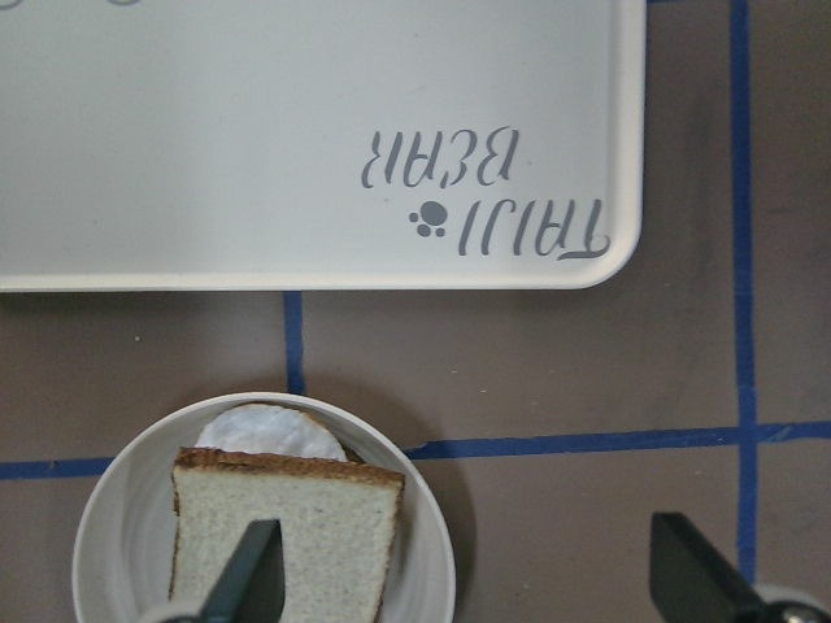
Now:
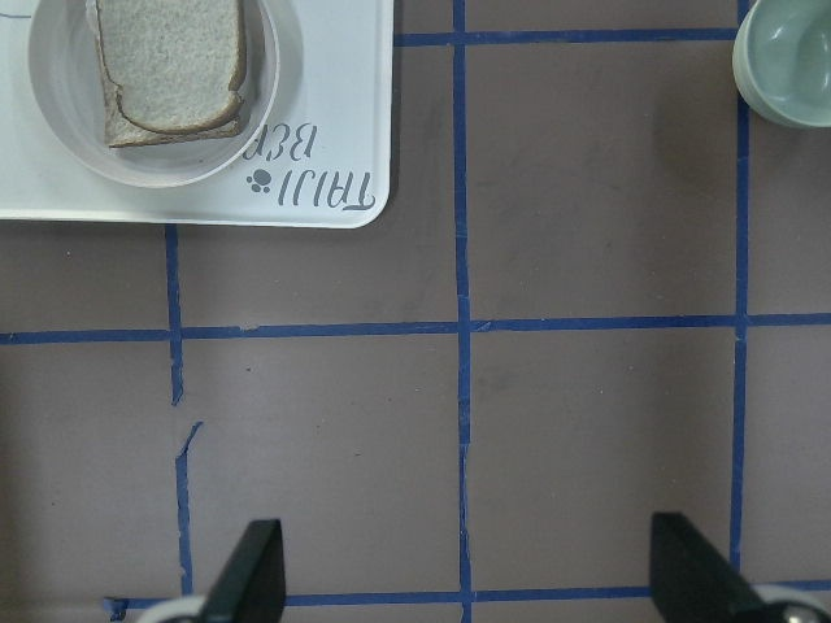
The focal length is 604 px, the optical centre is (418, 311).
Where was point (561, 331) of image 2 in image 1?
out of view
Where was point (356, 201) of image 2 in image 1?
[580, 246]
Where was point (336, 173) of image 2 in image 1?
[550, 202]
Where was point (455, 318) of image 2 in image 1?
[733, 422]
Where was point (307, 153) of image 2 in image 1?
[503, 174]
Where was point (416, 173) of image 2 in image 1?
[672, 199]
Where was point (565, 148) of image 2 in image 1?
out of view
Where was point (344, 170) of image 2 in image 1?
[562, 198]
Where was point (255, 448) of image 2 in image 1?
out of view
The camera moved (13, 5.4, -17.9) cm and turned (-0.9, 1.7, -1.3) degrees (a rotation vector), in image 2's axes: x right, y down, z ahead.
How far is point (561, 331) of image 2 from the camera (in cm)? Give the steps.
Same point in image 1: out of view, so can't triangulate
Estimated depth ≈ 51.5 cm
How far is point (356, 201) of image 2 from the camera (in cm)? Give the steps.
Same point in image 1: (580, 246)
Lens distortion: small
With the camera's turn undone = (580, 246) rotated by (0.9, -1.7, 1.3) degrees = (563, 240)
Parallax in x = 563 - 356 = 207 px
Pixels from centre = 563 - 418 = 145 px
Depth = (focal length * move right - pixels from centre * move ahead) / parallax = (604 * 13 - 145 * (-17.9)) / 207 = (7852 - (-2595.5)) / 207 = 10447.5 / 207 = 50.5 cm
